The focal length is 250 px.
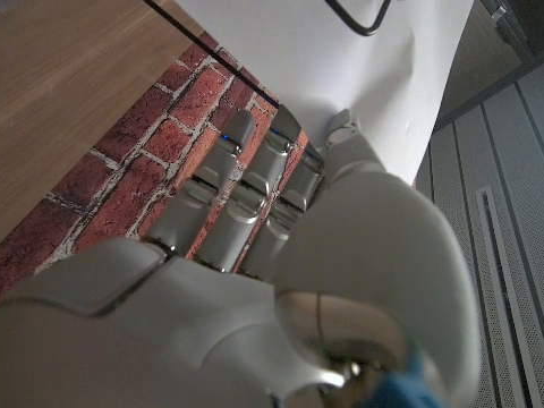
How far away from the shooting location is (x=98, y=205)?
409 millimetres

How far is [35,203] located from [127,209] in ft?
0.355

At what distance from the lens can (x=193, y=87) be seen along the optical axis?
58.4cm

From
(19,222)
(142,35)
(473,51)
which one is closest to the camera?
(19,222)

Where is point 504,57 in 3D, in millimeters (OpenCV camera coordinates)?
(1491, -866, 1581)

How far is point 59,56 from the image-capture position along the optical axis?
26.5cm

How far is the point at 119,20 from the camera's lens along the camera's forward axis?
0.326 meters

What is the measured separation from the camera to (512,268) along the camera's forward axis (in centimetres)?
112.4

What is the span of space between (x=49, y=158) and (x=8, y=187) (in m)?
0.056

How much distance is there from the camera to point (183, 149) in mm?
512

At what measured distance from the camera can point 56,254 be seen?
36.3 centimetres

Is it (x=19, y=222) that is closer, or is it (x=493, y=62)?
(x=19, y=222)

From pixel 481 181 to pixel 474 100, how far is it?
677 millimetres

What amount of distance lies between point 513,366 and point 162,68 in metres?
1.534

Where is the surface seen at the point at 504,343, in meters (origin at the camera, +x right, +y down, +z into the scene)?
(0.990, 0.550, 1.012)

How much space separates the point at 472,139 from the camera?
5.532ft

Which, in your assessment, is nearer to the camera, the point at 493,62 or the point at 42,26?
the point at 42,26

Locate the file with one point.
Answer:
(358, 67)
